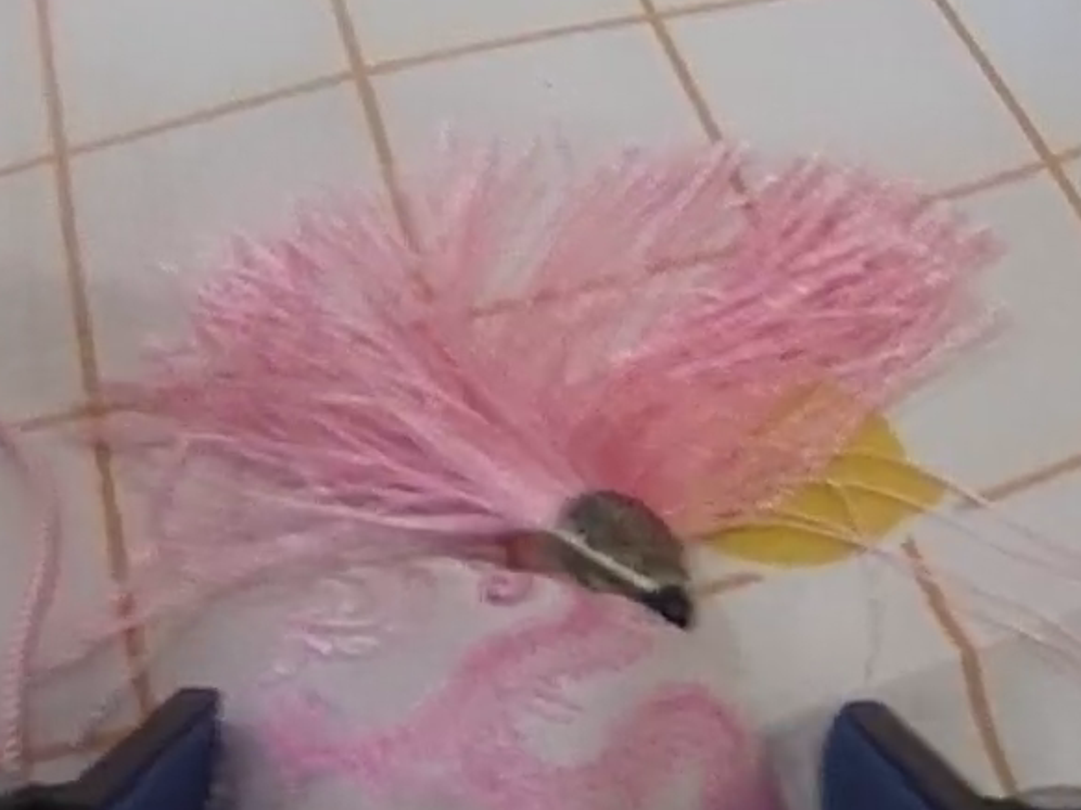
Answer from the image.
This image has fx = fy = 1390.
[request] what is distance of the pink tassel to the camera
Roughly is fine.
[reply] Approximately 0.19m.
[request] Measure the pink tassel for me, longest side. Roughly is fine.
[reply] That's around 0.12m.
